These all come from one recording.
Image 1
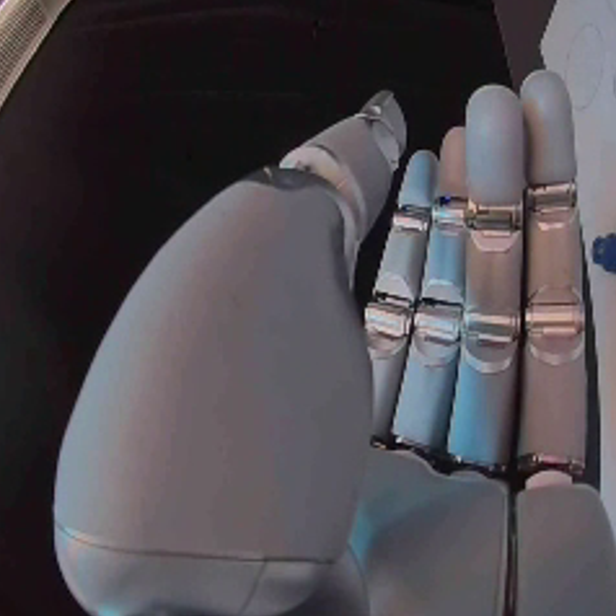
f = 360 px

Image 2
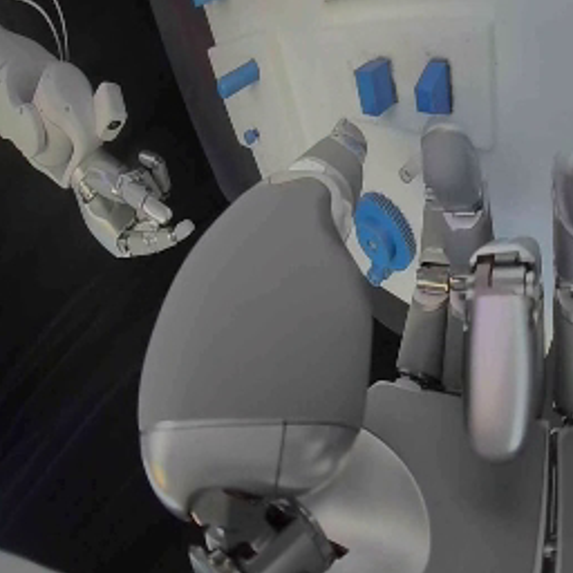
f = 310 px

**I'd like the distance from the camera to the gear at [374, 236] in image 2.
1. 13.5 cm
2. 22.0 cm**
2

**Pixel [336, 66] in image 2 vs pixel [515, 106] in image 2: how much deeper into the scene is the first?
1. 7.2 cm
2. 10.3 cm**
1

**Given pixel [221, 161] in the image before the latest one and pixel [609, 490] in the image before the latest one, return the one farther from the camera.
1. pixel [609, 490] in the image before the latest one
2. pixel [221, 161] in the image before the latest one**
2

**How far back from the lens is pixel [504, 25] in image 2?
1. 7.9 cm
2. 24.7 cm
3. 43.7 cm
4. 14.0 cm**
1

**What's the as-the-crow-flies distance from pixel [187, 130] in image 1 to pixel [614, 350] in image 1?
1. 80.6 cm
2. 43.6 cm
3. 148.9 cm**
1

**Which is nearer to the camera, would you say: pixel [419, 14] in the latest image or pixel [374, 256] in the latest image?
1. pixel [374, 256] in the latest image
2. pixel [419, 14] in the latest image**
2

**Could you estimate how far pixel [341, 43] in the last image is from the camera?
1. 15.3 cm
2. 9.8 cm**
1

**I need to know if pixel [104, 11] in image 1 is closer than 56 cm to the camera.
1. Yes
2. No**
2

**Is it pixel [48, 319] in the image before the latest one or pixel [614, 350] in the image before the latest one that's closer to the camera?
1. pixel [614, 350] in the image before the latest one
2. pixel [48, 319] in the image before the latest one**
1

